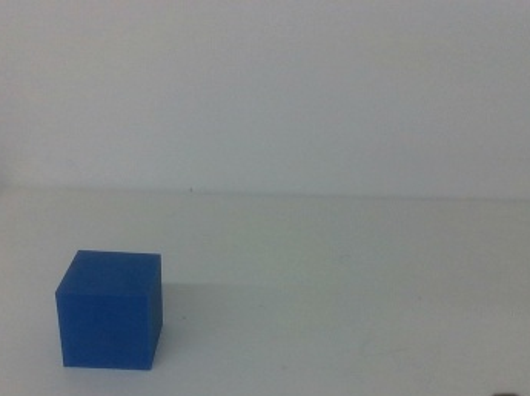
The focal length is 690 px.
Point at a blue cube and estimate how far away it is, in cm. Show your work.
Pixel: (109, 293)
Opposite edges: (106, 368), (111, 253)
Size in the image = sqrt((111 - 106)^2 + (368 - 253)^2) = 115 px
Physical size ≈ 6.9 cm
Depth = focal length * physical size / size in the image = 690 * 6.9 / 115 = 41.4 cm
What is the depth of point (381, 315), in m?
0.473
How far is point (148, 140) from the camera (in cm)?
63.0
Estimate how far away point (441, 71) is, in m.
0.596
